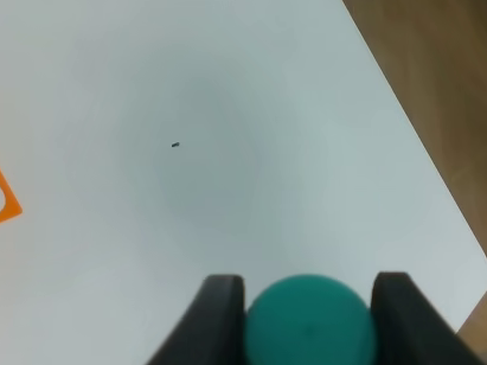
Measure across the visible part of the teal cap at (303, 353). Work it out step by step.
Real span ≈ 1.9 cm
Opposite edges: (245, 353), (376, 353)
Apparent span = 376 − 245 = 131 px
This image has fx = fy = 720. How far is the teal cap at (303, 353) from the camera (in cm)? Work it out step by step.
Distance = focal length × real span ÷ apparent span = 720 × 1.9 ÷ 131 = 10.4 cm
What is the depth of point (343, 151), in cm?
61.2
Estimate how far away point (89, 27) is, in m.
0.470
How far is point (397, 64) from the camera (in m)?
2.310
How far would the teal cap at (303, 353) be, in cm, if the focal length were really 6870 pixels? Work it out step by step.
Distance = focal length × real span ÷ apparent span = 6870 × 1.9 ÷ 131 = 99.6 cm
